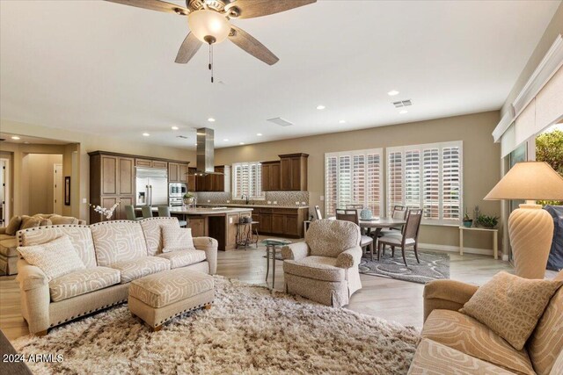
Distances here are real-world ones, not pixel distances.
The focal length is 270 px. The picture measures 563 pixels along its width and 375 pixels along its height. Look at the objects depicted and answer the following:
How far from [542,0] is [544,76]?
0.76 metres

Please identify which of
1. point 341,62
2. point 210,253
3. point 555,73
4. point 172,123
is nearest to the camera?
point 555,73

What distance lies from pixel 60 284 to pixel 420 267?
194 inches

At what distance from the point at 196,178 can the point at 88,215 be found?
12.4 feet

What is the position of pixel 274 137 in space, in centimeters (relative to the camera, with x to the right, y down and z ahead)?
(-20, -153, 834)

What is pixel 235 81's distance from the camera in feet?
13.2

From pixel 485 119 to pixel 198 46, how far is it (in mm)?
5928

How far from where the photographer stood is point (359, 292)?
354cm

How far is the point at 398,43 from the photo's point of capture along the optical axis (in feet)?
9.91

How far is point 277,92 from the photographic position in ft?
14.8

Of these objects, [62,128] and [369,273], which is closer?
[369,273]

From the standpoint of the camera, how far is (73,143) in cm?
751

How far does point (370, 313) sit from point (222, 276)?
87.4 inches

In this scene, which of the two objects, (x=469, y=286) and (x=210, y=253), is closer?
(x=469, y=286)

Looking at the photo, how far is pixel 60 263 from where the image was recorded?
2.81 m

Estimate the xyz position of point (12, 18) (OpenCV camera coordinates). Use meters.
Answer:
(-2.50, -1.58, 2.55)

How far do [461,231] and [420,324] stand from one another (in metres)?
3.74

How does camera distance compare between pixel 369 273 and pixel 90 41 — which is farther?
pixel 369 273

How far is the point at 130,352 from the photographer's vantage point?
221cm

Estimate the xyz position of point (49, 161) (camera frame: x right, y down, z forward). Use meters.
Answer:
(-7.73, -0.88, 9.13)

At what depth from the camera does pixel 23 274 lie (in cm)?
250

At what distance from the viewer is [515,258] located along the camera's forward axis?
88.8 inches

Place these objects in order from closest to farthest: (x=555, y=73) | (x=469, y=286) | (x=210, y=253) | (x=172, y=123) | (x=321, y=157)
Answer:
(x=469, y=286)
(x=555, y=73)
(x=210, y=253)
(x=172, y=123)
(x=321, y=157)
